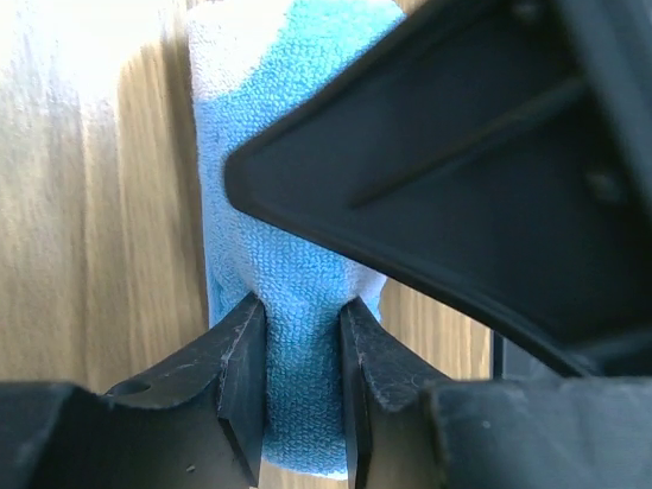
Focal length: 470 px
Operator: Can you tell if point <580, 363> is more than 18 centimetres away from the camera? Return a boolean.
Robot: False
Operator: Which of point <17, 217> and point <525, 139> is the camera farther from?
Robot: point <17, 217>
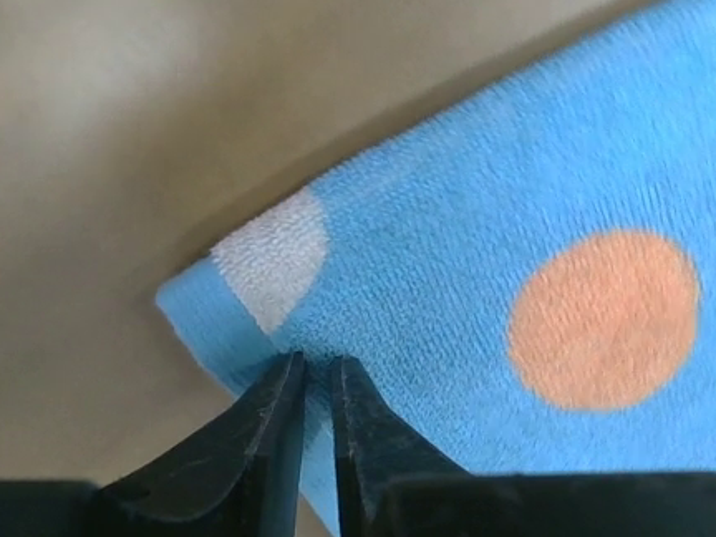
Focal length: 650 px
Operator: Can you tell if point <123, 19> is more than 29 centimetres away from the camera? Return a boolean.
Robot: False
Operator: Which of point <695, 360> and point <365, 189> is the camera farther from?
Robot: point <695, 360>
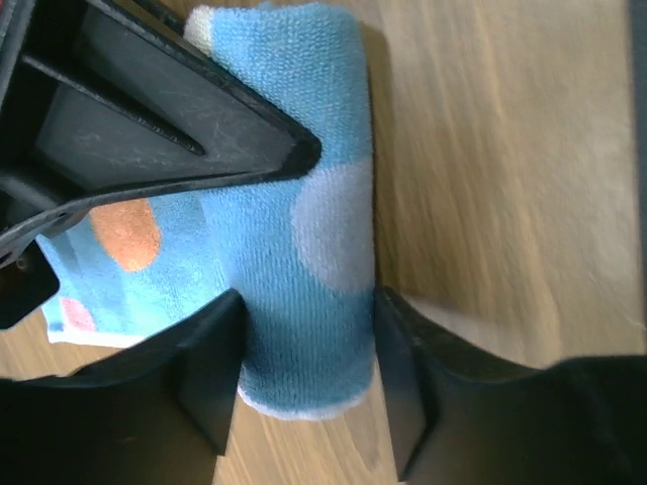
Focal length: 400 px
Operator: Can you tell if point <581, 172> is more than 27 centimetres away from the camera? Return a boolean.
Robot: False
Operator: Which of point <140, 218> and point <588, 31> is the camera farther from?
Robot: point <140, 218>
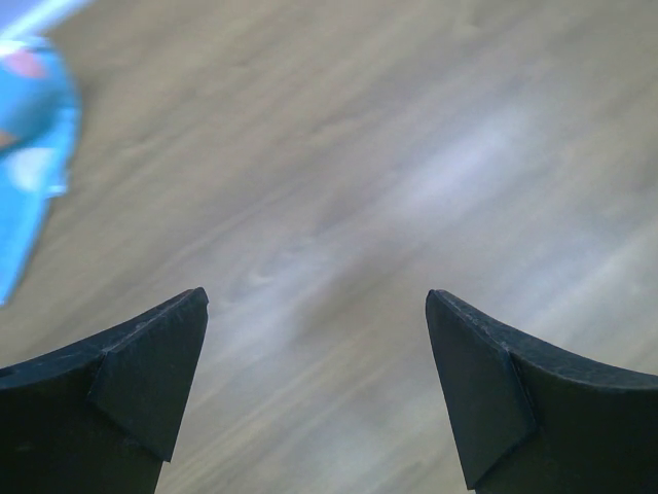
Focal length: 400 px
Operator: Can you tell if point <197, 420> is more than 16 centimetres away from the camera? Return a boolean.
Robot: True
